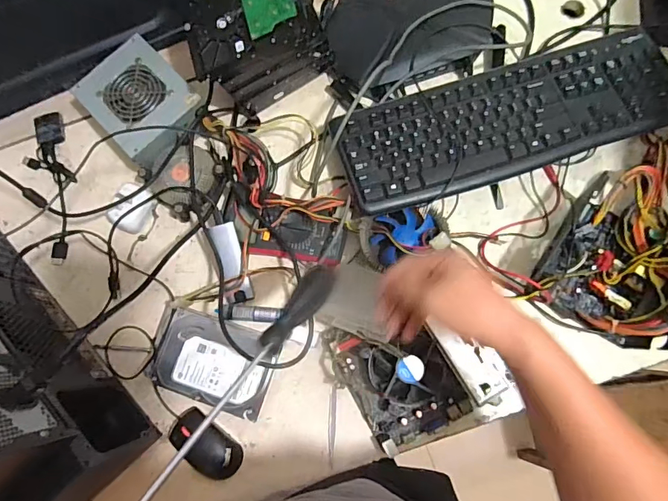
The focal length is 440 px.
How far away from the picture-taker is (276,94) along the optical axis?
621 millimetres

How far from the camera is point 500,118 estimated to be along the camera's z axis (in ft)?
1.921

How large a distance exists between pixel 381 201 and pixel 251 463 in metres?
0.373

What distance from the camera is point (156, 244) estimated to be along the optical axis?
0.620m

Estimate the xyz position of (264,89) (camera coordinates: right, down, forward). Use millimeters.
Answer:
(-95, -214, 600)

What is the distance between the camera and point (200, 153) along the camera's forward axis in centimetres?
60.4

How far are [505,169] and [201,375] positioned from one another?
458mm

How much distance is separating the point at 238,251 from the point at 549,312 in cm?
41.4

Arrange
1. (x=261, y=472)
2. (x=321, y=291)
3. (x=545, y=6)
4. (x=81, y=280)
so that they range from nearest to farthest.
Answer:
1. (x=321, y=291)
2. (x=261, y=472)
3. (x=81, y=280)
4. (x=545, y=6)

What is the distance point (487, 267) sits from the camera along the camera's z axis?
596 millimetres

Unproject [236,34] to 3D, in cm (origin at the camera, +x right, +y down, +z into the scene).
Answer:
(-11.4, -24.8, 52.0)

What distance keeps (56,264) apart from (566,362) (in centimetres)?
63.4

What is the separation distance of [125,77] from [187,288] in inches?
11.56

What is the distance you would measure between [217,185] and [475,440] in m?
1.001

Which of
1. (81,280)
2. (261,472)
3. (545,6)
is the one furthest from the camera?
(545,6)

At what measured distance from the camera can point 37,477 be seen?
36.2 centimetres

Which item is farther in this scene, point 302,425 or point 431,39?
point 431,39

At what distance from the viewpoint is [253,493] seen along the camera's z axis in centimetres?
54.1

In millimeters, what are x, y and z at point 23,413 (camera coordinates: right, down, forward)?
(-261, 137, 349)

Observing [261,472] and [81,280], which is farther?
[81,280]

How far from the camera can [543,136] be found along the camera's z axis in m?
0.576

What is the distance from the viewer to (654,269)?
54.4cm
